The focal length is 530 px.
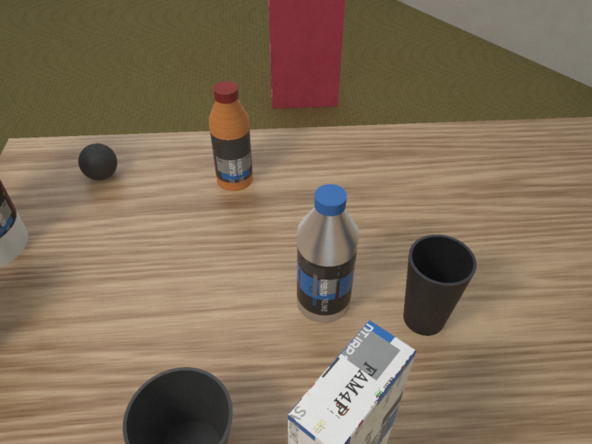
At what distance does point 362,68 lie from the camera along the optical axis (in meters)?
2.49

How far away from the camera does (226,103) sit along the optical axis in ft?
2.13

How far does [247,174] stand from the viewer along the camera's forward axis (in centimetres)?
73.0

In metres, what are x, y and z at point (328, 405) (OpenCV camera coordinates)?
(0.021, 0.115, 0.334)

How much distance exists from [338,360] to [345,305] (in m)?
0.23

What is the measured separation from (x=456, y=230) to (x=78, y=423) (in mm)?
487

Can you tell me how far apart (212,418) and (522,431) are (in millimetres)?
294

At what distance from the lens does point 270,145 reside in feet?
2.66

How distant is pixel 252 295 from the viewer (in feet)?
2.02

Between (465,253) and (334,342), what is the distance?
0.17m

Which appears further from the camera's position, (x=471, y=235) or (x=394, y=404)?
(x=471, y=235)

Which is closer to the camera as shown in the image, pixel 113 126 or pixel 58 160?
pixel 58 160

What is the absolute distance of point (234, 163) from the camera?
0.70m

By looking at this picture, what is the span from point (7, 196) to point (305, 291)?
37.2 cm

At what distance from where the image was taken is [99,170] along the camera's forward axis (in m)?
0.72

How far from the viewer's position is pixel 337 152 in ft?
2.63

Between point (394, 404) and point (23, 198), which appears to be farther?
point (23, 198)

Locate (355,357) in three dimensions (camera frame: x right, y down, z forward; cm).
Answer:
(4.0, 9.1, 35.8)

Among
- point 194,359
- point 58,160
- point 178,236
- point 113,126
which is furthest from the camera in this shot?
point 113,126

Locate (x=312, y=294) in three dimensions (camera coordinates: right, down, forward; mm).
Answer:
(17, 76, 559)

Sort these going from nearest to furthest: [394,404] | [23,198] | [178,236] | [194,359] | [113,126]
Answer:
[394,404] → [194,359] → [178,236] → [23,198] → [113,126]

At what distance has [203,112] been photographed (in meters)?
2.23

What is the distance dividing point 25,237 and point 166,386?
0.32 m
